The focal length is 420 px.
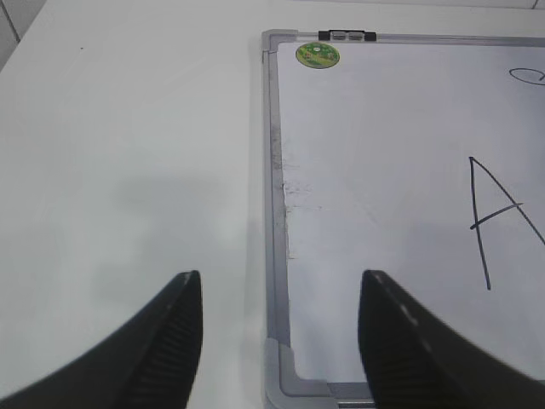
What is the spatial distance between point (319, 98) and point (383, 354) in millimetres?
420

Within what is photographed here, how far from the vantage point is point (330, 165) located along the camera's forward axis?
0.425 m

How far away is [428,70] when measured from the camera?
1.737ft

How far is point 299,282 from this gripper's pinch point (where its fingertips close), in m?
0.227

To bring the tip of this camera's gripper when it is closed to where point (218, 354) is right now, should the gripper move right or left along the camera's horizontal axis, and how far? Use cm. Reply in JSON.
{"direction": "left", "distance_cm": 4.2}

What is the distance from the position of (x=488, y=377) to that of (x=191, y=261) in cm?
30.6

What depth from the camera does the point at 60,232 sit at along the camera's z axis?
14.55 inches

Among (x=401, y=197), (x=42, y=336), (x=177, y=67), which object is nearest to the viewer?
(x=42, y=336)

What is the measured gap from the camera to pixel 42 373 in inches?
11.68

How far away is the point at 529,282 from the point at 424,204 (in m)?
0.105

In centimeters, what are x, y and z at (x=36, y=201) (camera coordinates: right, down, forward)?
(-21.7, 1.0, 38.8)

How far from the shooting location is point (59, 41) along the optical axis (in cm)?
54.4

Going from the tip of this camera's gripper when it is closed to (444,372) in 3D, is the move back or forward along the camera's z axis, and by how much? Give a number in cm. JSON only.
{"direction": "back", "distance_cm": 5.0}

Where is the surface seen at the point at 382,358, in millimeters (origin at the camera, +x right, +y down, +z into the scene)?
(26, 39, 99)

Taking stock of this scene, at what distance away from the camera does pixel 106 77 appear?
1.650 ft

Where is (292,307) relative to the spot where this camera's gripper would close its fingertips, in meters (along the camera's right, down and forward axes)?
(0.013, 0.056, 0.209)

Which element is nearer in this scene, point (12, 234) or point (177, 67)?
point (12, 234)

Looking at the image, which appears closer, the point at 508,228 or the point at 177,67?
the point at 508,228

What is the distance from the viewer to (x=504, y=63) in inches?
21.36

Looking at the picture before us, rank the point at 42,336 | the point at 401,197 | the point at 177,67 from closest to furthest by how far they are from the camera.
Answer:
the point at 42,336 → the point at 401,197 → the point at 177,67

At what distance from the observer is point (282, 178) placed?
0.413 meters

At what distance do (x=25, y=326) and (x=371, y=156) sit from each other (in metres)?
0.341

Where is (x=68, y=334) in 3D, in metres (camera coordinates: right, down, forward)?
(-0.152, 0.107, 0.315)

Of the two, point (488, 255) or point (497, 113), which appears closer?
point (488, 255)

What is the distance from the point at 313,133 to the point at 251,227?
0.138m

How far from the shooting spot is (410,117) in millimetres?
475
